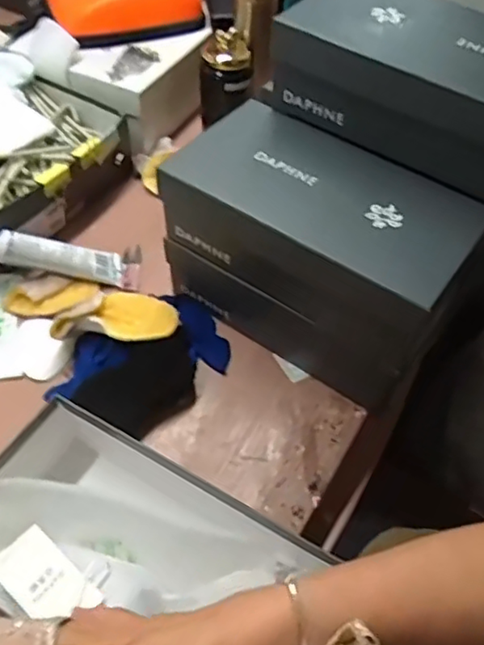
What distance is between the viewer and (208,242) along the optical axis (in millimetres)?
615

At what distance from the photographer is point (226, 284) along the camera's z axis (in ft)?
2.106

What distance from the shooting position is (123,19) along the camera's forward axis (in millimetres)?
894

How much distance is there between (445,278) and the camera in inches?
19.53

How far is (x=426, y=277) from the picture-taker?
49.7cm

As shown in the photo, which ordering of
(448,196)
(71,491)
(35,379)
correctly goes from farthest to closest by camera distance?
(35,379)
(448,196)
(71,491)

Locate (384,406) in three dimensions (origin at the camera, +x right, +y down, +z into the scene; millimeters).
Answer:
(150, 88, 617)

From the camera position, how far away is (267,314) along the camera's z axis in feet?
2.069

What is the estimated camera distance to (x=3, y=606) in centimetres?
45.6

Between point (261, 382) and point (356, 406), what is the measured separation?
4.26 inches

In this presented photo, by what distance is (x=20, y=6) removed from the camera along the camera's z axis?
113.1 centimetres

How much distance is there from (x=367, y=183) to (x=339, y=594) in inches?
15.39

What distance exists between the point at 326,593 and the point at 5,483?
0.292 m

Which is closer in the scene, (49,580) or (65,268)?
(49,580)

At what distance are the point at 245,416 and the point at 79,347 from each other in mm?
205

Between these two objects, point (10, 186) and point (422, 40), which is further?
point (10, 186)

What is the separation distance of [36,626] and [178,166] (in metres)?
0.398

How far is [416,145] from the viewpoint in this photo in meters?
0.557

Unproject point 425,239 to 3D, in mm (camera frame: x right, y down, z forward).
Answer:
(170, -77, 539)

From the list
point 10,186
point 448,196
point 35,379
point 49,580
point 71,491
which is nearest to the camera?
point 49,580

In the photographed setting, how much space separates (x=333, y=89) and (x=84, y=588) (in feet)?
1.598

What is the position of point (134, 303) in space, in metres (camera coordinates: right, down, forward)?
(-0.117, -0.021, 0.658)

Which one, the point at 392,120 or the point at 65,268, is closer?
the point at 392,120
